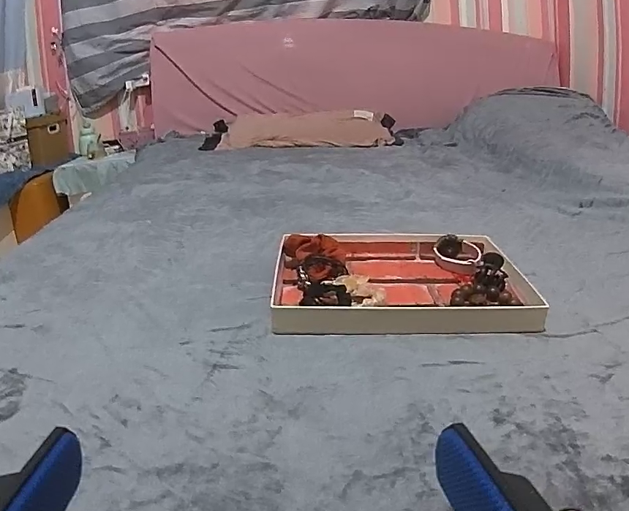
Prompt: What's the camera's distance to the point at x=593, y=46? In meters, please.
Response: 1.619 m

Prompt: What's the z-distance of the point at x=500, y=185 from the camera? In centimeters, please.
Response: 115.7 cm

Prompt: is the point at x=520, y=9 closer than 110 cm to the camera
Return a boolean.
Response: false

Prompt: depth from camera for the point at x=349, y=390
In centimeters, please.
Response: 40.1 cm

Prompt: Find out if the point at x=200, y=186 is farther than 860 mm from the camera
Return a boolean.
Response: true

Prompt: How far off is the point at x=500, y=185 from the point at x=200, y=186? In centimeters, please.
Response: 80.4 cm

